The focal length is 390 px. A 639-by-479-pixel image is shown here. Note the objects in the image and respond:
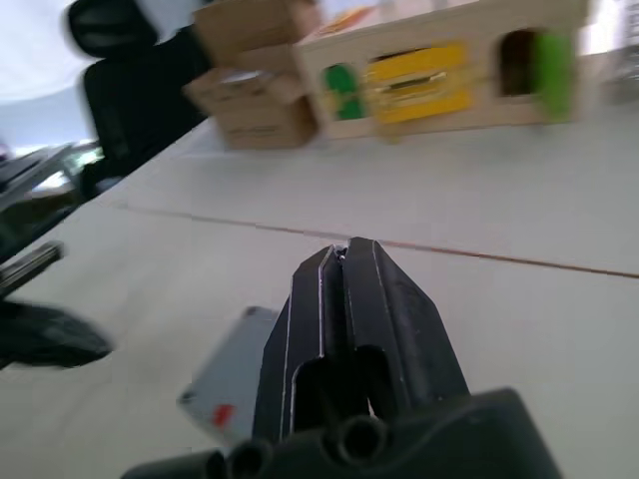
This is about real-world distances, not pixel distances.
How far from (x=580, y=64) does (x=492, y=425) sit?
0.399m

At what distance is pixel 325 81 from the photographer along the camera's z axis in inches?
18.41

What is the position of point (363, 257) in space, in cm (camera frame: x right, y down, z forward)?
(0.9, 0.4, 7.9)

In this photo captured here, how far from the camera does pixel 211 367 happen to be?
19.8 centimetres

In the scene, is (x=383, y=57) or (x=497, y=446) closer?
(x=497, y=446)

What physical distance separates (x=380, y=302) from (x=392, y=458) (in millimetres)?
24

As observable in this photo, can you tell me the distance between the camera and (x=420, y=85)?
0.417 meters

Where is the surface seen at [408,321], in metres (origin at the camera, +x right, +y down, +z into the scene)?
(0.014, 0.014, 0.064)

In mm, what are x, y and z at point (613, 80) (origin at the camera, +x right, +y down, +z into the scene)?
(283, -152, 378)

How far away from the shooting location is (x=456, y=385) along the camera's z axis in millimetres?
61

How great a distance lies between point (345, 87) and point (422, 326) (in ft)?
1.442

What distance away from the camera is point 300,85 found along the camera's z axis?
509 millimetres

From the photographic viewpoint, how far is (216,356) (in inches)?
8.01

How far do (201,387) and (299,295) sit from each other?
143 mm

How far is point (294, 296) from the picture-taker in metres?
0.076

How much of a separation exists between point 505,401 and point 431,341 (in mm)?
14

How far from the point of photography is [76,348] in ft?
0.720

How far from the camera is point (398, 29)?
0.389m

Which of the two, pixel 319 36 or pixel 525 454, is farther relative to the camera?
pixel 319 36

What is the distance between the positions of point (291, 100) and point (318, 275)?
48.1cm
